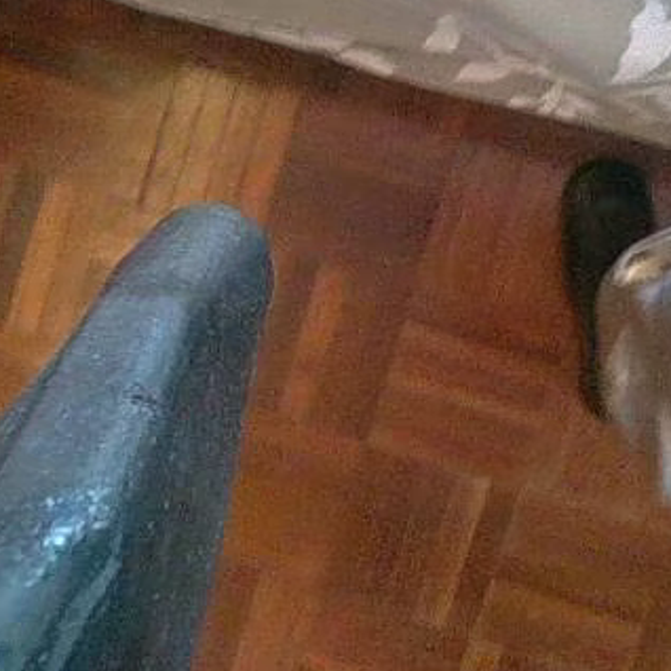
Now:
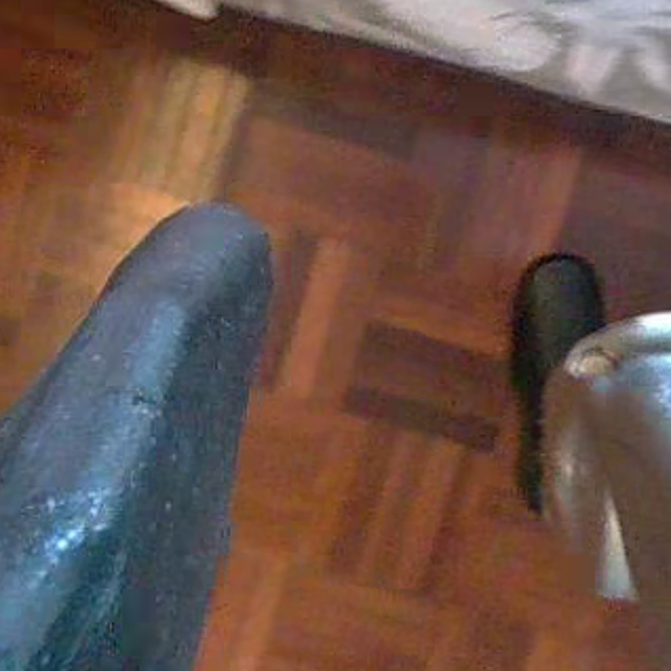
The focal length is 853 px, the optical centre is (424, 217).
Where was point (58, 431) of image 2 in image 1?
on the gripper
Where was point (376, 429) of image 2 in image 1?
hidden
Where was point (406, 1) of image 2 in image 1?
out of view
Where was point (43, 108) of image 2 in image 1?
out of view
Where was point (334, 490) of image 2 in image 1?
hidden
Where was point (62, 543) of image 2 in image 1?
on the gripper
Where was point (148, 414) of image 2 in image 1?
on the gripper
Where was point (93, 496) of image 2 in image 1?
on the gripper
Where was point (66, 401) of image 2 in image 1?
on the gripper
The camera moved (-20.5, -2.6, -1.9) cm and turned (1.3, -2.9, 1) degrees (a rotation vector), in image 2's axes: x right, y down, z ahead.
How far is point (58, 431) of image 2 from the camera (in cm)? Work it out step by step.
In image 1: it moves with the camera, so can't triangulate
Depth by eye: about 6.0 cm
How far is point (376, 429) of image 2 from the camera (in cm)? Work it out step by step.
In image 1: hidden, so can't triangulate
Depth by eye: about 69.8 cm
